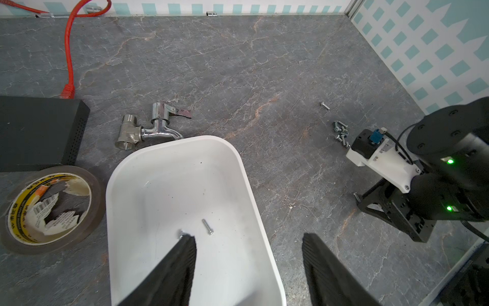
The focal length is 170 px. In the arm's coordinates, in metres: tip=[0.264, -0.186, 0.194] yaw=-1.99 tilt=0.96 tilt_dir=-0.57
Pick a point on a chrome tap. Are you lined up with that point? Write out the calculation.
Chrome tap: at (133, 134)
Where the gripper would land if it went straight down: (220, 242)
Gap right in the picture ≈ -0.146 m
Gap up in the picture ≈ 0.139 m
Picture right, in the arm's axes = (cos(yaw), sin(yaw)) = (cos(-1.99), sin(-1.99)) = (-0.407, -0.913)
Picture up, in the arm's axes = (-sin(yaw), cos(yaw)) = (0.913, -0.407)
Move = gap right × picture right + gap up × picture up = -0.146 × (-0.407, -0.913) + 0.139 × (0.913, -0.407) = (0.186, 0.077) m
Goal = tip + move = (0.264, -0.186) + (0.186, 0.077) = (0.450, -0.109) m
Distance to move = √(0.186² + 0.077²) = 0.201 m
Lined up (within 0.02 m)? 0.201 ≥ 0.02, so no
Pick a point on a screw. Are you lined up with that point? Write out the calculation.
Screw: at (209, 230)
Where the gripper would land if it went straight down: (220, 242)
Gap right in the picture ≈ -0.018 m
Gap up in the picture ≈ 0.015 m
Picture right, in the arm's axes = (cos(yaw), sin(yaw)) = (cos(-1.99), sin(-1.99)) = (-0.407, -0.913)
Picture up, in the arm's axes = (-sin(yaw), cos(yaw)) = (0.913, -0.407)
Move = gap right × picture right + gap up × picture up = -0.018 × (-0.407, -0.913) + 0.015 × (0.913, -0.407) = (0.021, 0.010) m
Goal = tip + move = (0.264, -0.186) + (0.021, 0.010) = (0.285, -0.176) m
Distance to move = √(0.021² + 0.010²) = 0.023 m
Lined up (within 0.02 m)? 0.023 ≥ 0.02, so no
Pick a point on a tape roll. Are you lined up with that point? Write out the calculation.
Tape roll: at (62, 241)
Where the gripper would land if it went straight down: (220, 242)
Gap right in the picture ≈ -0.188 m
Gap up in the picture ≈ 0.001 m
Picture right, in the arm's axes = (cos(yaw), sin(yaw)) = (cos(-1.99), sin(-1.99)) = (-0.407, -0.913)
Picture up, in the arm's axes = (-sin(yaw), cos(yaw)) = (0.913, -0.407)
Move = gap right × picture right + gap up × picture up = -0.188 × (-0.407, -0.913) + 0.001 × (0.913, -0.407) = (0.077, 0.171) m
Goal = tip + move = (0.264, -0.186) + (0.077, 0.171) = (0.341, -0.015) m
Distance to move = √(0.077² + 0.171²) = 0.188 m
Lined up (within 0.02 m)? 0.188 ≥ 0.02, so no
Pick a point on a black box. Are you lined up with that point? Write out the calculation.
Black box: at (62, 116)
Where the gripper would land if it went straight down: (220, 242)
Gap right in the picture ≈ -0.243 m
Gap up in the picture ≈ 0.153 m
Picture right, in the arm's axes = (cos(yaw), sin(yaw)) = (cos(-1.99), sin(-1.99)) = (-0.407, -0.913)
Picture up, in the arm's axes = (-sin(yaw), cos(yaw)) = (0.913, -0.407)
Move = gap right × picture right + gap up × picture up = -0.243 × (-0.407, -0.913) + 0.153 × (0.913, -0.407) = (0.239, 0.160) m
Goal = tip + move = (0.264, -0.186) + (0.239, 0.160) = (0.503, -0.026) m
Distance to move = √(0.239² + 0.160²) = 0.288 m
Lined up (within 0.02 m)? 0.288 ≥ 0.02, so no
